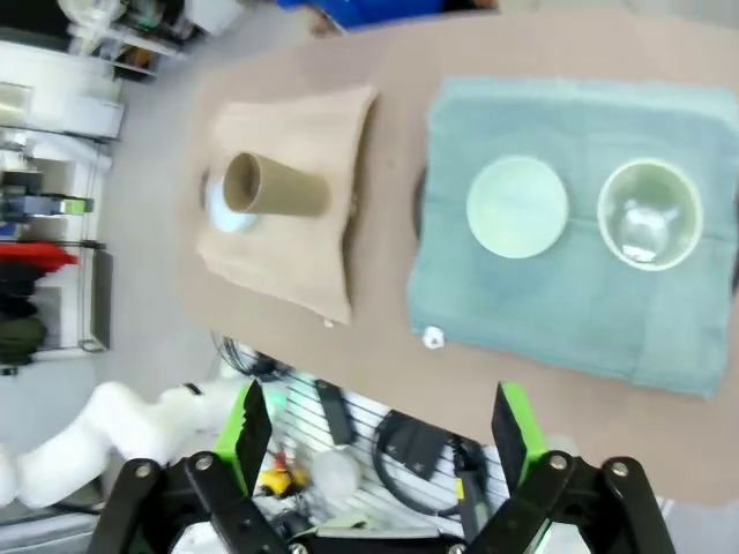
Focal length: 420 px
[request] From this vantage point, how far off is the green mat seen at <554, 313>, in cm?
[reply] about 46 cm
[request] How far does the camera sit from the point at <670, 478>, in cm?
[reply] about 38 cm
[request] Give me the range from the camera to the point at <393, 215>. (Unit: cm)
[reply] about 60 cm
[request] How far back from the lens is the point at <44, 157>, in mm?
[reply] about 2814 mm
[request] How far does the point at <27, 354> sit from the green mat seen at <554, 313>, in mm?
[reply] about 4083 mm
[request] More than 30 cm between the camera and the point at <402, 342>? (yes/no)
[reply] yes
